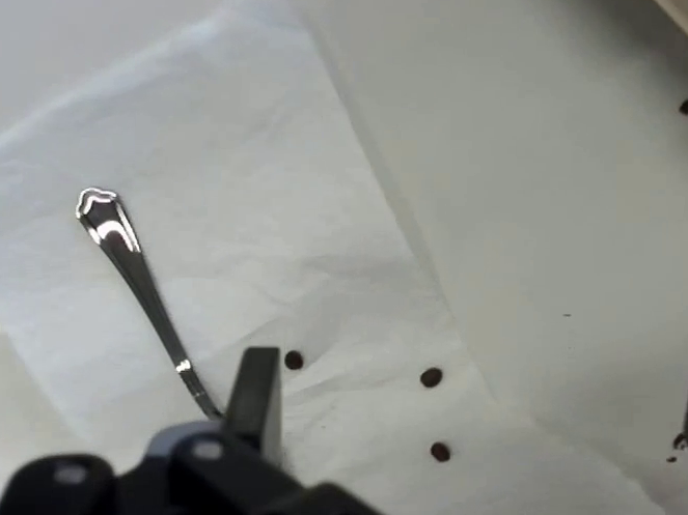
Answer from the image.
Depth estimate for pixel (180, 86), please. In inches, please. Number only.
12.0

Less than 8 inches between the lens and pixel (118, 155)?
Nope

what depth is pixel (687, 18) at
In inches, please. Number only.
10.1

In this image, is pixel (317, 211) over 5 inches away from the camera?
Yep

